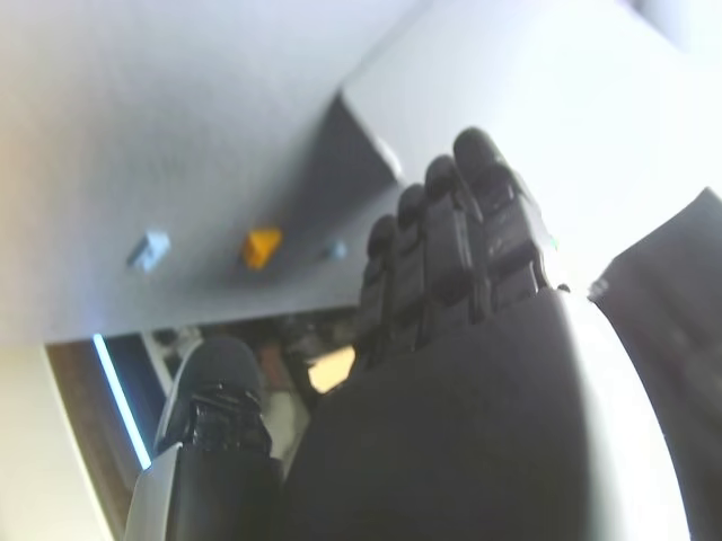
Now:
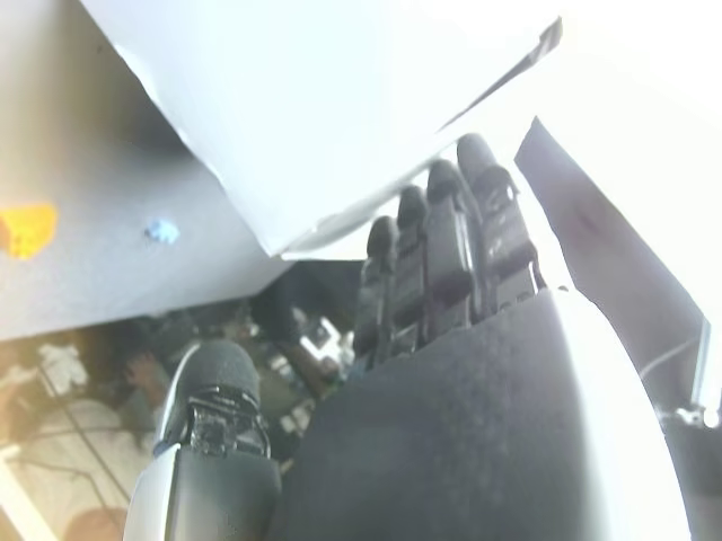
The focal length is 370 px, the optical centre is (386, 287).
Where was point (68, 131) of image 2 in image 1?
[306, 180]
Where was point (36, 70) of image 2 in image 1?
[304, 143]
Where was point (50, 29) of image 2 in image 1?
[320, 117]
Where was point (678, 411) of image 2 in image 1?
out of view
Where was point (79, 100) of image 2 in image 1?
[320, 160]
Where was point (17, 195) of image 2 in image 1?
[263, 223]
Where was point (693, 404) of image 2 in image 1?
out of view
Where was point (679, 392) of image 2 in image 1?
out of view
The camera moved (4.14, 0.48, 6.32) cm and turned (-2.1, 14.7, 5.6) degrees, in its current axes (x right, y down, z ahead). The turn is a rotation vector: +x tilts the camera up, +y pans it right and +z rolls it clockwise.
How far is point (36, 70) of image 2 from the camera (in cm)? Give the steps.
In image 1: (304, 143)
Lens distortion: too large to triangulate
Depth by eye ≈ 18.7 cm
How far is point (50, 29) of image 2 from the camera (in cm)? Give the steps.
In image 1: (320, 117)
Lens distortion: too large to triangulate
Depth by eye ≈ 17.6 cm
